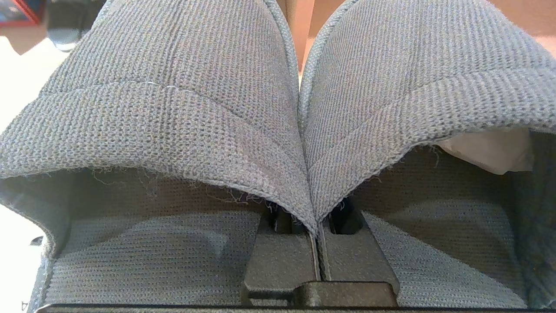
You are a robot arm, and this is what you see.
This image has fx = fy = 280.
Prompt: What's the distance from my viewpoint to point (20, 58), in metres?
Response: about 0.687 m

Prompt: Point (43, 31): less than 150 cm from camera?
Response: yes

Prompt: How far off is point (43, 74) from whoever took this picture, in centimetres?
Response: about 73.9 cm

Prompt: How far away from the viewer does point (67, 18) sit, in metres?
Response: about 0.689 m

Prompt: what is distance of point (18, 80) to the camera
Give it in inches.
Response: about 29.4 in

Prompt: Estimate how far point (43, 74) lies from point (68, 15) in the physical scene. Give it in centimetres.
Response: about 17.5 cm

